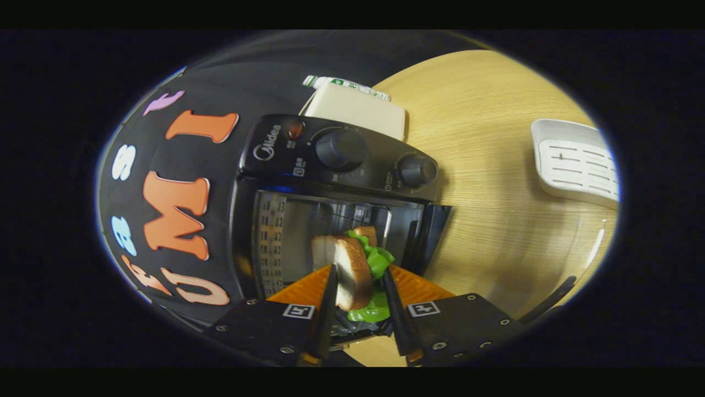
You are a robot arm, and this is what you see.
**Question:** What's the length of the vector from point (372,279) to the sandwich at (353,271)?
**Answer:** Around 2.0 centimetres

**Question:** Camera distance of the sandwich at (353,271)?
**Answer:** Around 13.2 centimetres

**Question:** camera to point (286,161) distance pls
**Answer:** Around 10.6 centimetres

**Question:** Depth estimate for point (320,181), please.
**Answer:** Around 11.8 centimetres

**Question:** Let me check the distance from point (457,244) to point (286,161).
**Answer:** Around 18.1 centimetres

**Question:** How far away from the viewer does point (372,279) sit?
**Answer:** Around 13.6 centimetres

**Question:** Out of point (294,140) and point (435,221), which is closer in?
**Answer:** Point (294,140)

